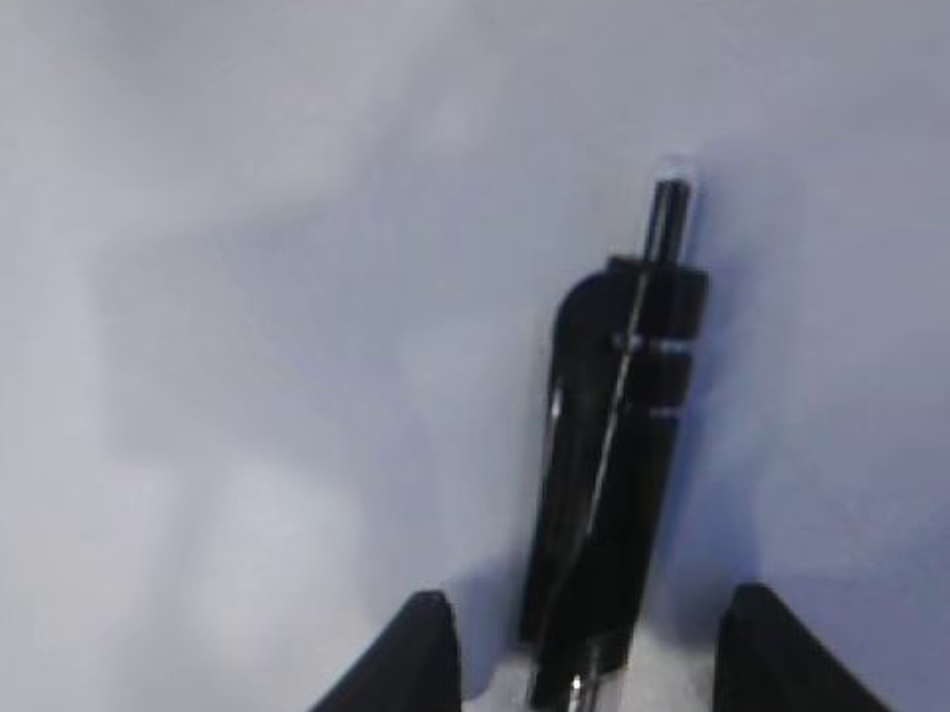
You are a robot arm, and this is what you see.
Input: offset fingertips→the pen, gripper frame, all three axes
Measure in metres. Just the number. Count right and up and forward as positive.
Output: (+0.003, +0.020, -0.003)
